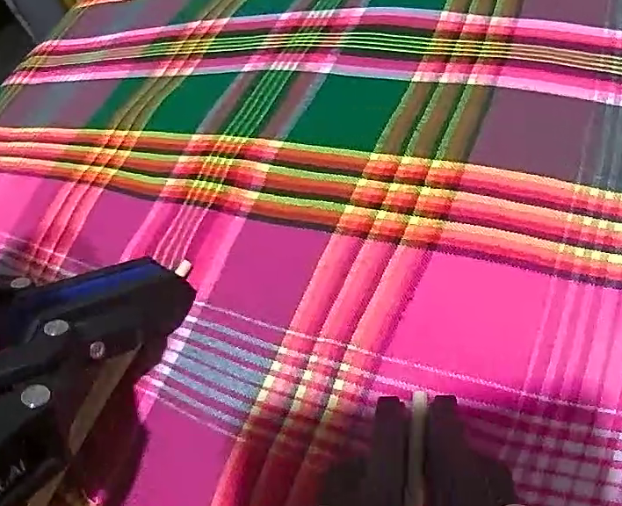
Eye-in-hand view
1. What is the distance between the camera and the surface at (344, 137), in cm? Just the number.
18.0
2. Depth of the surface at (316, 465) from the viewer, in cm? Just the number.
12.6
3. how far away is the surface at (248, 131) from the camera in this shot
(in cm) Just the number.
19.9
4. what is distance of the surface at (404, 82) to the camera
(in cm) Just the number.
18.6
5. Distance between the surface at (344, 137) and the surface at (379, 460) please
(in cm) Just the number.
11.5
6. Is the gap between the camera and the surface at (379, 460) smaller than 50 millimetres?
Nope.
